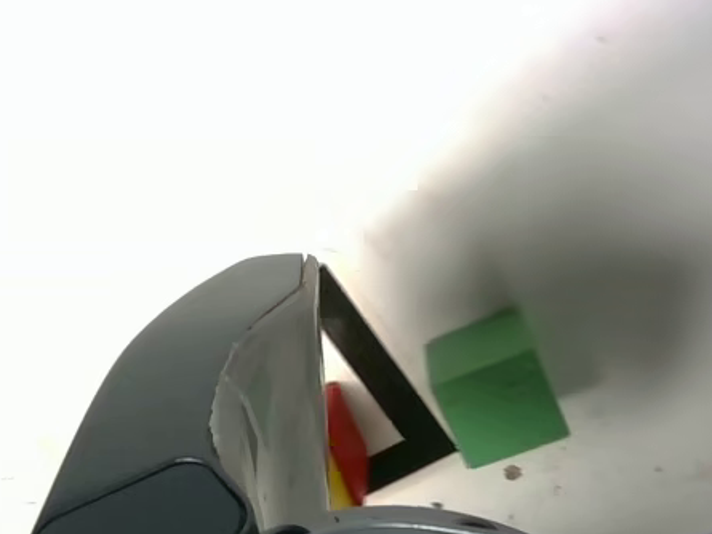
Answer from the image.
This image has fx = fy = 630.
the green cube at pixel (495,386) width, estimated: 4cm
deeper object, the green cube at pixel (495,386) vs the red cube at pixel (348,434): the red cube
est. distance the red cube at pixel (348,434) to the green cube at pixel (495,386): 7cm
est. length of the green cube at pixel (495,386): 5cm
